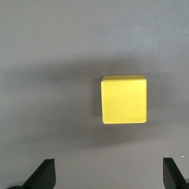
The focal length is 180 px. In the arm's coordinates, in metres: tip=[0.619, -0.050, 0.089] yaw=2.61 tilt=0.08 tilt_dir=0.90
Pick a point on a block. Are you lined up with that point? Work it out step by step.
Block: at (124, 99)
Where the gripper would land: (113, 124)
Gap right in the image: about 0.014 m
Gap up in the image: about 0.045 m
Image right, in the arm's axes = (cos(yaw), sin(yaw)) = (cos(2.61), sin(2.61)) = (-0.862, 0.507)
Image up, in the arm's axes = (-sin(yaw), cos(yaw)) = (-0.507, -0.862)
Move = gap right * image right + gap up * image up = 0.014 * (-0.862, 0.507) + 0.045 * (-0.507, -0.862) = (-0.035, -0.032) m
New position = tip + move = (0.619, -0.050) + (-0.035, -0.032) = (0.584, -0.082) m
Length of the move = sqrt((-0.035)^2 + (-0.032)^2) = 0.047 m
Lined up (within 0.02 m)? 0.047 >= 0.02, so no
